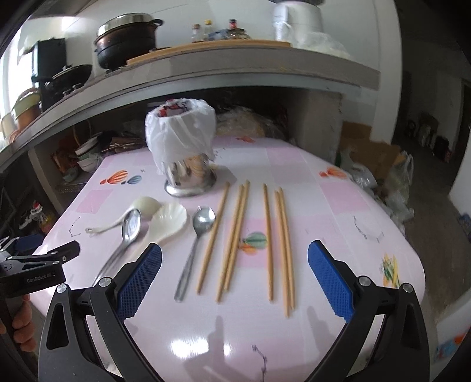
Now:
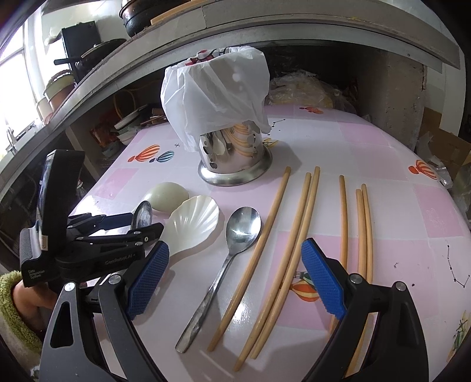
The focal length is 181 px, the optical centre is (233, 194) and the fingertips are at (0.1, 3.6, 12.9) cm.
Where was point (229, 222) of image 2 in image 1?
[195, 217]
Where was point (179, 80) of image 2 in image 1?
[161, 126]
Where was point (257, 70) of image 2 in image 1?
[209, 121]
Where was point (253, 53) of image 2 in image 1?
[207, 109]
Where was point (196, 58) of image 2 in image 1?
[166, 105]
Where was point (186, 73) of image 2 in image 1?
[167, 122]
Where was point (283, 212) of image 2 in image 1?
[226, 209]
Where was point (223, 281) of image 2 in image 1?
[196, 252]
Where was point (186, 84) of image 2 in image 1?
[167, 130]
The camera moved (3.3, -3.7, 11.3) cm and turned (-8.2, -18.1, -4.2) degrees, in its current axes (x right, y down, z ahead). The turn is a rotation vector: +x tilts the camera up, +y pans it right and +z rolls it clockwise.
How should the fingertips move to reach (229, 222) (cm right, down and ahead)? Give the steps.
Same point in image 1: (195, 217)
Lens distortion: small
Corrected for the turn = (195, 217) rotated by (8.2, 18.1, 4.2) degrees = (252, 190)
Disparity in y = 190 − 222 = -32 px
Pixels from centre = 190 − 194 = -4 px
Depth = (focal length × move down − pixels from centre × move ahead) / disparity = (181 × (-3.7) − (-4) × 11.3) / (-32) = (-669.7 − (-45.2)) / (-32) = -624.5 / (-32) = 19.5 cm
Right of the camera = (x − centre x) × depth / focal length = (229 − 233) × 19.5 / 181 = -0.4 cm
Down from the camera = (y − centre y) × depth / focal length = (222 − 194) × 19.5 / 181 = 3.0 cm
From the fingertips = (right, down, depth) − fingertips = (-0.4, 3.0, 19.5) − (0.1, 3.6, 12.9) = (-0.5, -0.6, 6.6) cm
Between the fingers? no
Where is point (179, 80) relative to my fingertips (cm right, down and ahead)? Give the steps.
Same point in image 1: (161, 126)
Lens distortion: large, but it mostly cancels out here
Corrected for the turn = (161, 126) rotated by (8.2, 18.1, 4.2) degrees = (225, 97)
Disparity in x = 225 − 179 = 46 px
Pixels from centre = 225 − 233 = -8 px
Depth = (focal length × move right − pixels from centre × move ahead) / disparity = (181 × 3.3 − (-8) × 11.3) / 46 = (597.3 − (-90.4)) / 46 = 687.7 / 46 = 15.0 cm
Right of the camera ≈ -5.4 cm
Down from the camera ≈ -11.5 cm
From the fingertips = (right, down, depth) − fingertips = (-5.4, -11.5, 15.0) − (0.1, 3.6, 12.9) = (-5.5, -15.1, 2.1) cm
Between the fingers? no
